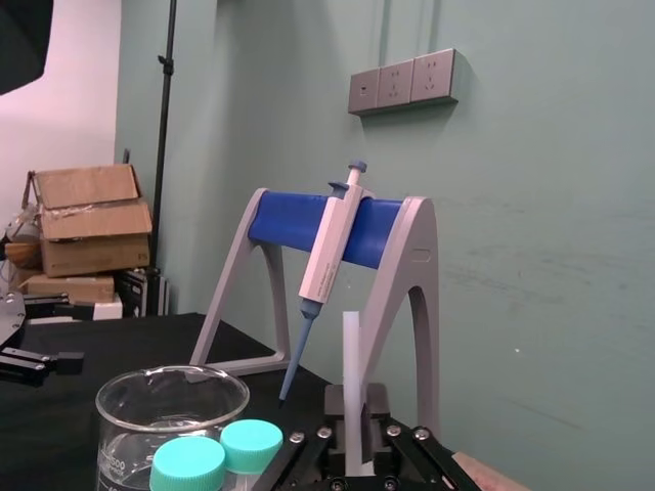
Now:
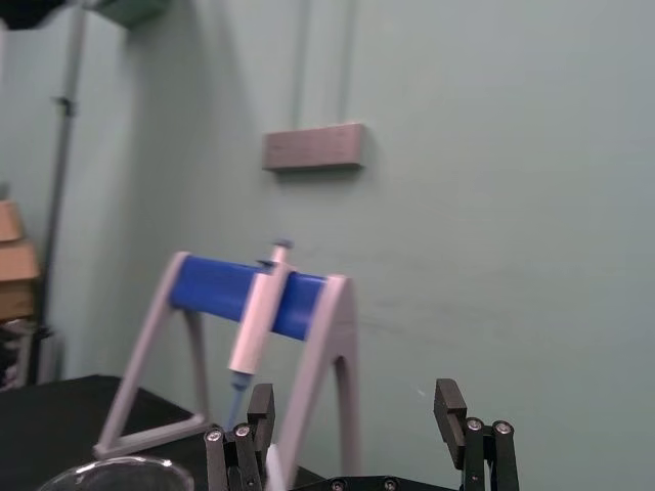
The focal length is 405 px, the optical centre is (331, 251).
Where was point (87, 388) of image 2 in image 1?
[184, 322]
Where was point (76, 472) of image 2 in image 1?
[146, 373]
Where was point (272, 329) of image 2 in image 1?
[343, 257]
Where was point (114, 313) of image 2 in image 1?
[213, 264]
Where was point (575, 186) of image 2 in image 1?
out of view
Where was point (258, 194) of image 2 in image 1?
[344, 141]
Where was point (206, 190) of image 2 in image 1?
[293, 141]
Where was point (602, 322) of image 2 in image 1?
out of view
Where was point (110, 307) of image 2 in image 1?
[210, 258]
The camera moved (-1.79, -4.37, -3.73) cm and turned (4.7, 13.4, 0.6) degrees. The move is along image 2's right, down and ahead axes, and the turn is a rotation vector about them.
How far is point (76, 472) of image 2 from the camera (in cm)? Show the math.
Same point in image 1: (146, 373)
Lens distortion: small
Without the rotation = (146, 373) rotated by (-4.7, -13.4, -0.6) degrees = (8, 436)
Parallax in x = 8 - 76 = -68 px
Pixels from centre = 8 - 331 = -323 px
Depth = (focal length * move right - pixels from centre * move ahead) / parallax = (405 * (-1.79) - (-323) * (-3.73)) / (-68) = (-724.95 - 1204.79) / (-68) = -1929.74 / (-68) = 28.4 cm
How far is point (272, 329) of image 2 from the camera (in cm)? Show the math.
Same point in image 1: (343, 257)
Lens distortion: small
Without the rotation = (343, 257) rotated by (-4.7, -13.4, -0.6) degrees = (247, 291)
Parallax in y = 291 - 329 = -38 px
Pixels from centre = 291 - 251 = 40 px
Depth = (focal length * move down - pixels from centre * move ahead) / parallax = (405 * (-4.37) - 40 * (-3.73)) / (-38) = (-1769.85 - (-149.2)) / (-38) = -1620.65 / (-38) = 42.6 cm
